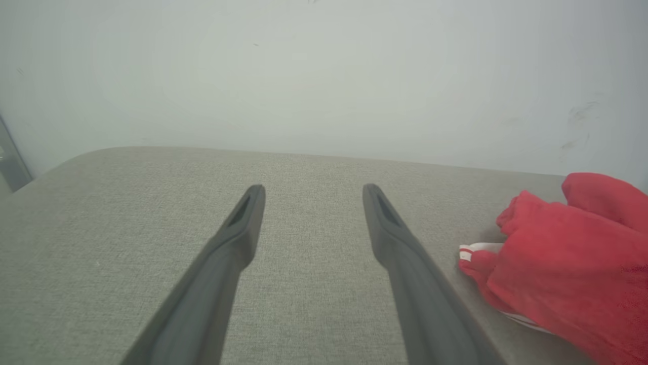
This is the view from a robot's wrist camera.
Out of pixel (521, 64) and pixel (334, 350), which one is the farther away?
pixel (521, 64)
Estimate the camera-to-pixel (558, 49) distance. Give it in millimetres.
529 mm
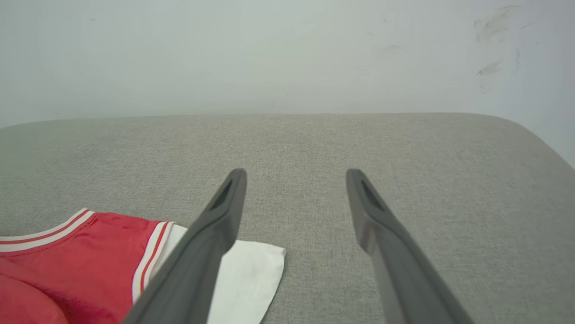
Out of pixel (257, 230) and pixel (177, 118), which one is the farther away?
pixel (177, 118)
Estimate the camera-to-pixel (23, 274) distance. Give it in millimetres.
219 mm
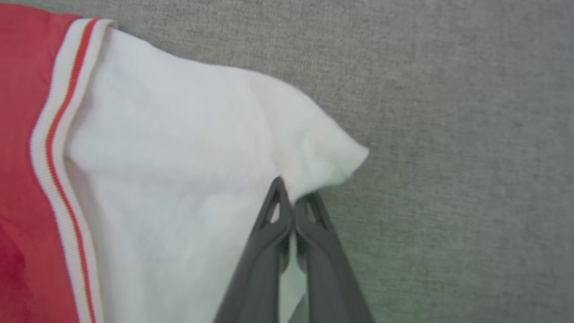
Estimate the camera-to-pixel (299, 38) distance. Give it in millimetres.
123 mm
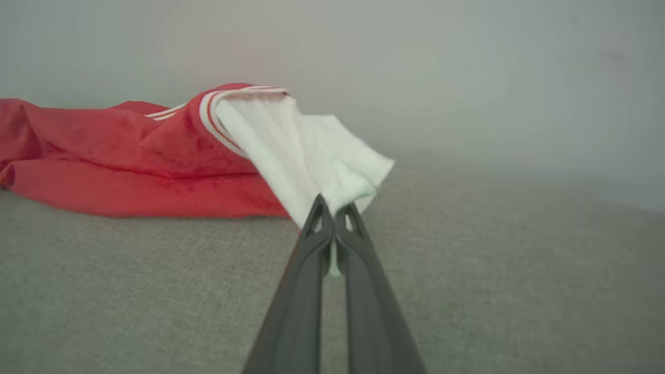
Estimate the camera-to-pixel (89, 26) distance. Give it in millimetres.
315 mm
